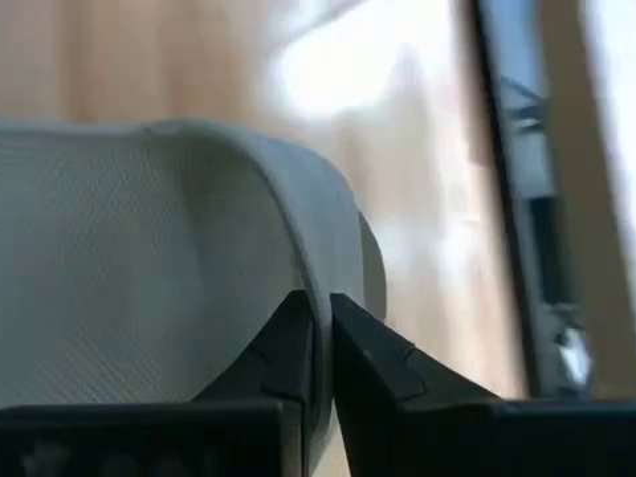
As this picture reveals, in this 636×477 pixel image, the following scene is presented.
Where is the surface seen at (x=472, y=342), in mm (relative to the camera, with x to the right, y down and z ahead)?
(131, 89, 381)

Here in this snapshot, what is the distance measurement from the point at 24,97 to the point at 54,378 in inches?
3.75

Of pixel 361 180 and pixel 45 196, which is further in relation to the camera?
pixel 361 180

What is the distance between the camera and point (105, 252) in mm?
139

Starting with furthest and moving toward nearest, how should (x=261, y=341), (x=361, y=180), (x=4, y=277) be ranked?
1. (x=361, y=180)
2. (x=4, y=277)
3. (x=261, y=341)

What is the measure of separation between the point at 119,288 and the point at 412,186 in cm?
24.9

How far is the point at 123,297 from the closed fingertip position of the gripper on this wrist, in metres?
0.073

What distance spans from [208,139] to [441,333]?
0.263 metres

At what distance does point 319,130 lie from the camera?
0.862 ft

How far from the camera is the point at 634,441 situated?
39 millimetres

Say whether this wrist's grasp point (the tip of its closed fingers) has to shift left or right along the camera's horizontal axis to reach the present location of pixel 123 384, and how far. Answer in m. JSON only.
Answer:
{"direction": "left", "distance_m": 0.064}

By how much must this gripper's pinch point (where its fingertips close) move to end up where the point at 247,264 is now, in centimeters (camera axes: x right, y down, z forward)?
(-2.6, -1.0, 3.4)

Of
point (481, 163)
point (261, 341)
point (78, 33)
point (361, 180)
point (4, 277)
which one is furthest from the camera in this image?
point (481, 163)

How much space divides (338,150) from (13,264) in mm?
192

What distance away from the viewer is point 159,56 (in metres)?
0.185

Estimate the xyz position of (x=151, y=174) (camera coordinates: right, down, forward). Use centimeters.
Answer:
(-5.6, -2.2, 14.3)

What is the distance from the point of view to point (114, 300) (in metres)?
0.138

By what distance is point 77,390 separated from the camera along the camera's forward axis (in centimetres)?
12.9

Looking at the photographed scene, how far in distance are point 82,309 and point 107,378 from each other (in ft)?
0.077

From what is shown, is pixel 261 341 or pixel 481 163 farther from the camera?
pixel 481 163

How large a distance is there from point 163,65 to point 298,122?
0.281ft

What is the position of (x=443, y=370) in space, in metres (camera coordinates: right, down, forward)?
(0.019, 0.020, 0.069)

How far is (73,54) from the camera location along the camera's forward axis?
157 millimetres

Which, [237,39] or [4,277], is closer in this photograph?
[4,277]

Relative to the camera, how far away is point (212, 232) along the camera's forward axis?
0.145 meters

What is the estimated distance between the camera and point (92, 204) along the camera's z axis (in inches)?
5.44

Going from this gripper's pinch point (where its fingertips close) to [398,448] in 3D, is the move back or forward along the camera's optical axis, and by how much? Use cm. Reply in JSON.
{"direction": "back", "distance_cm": 5.1}
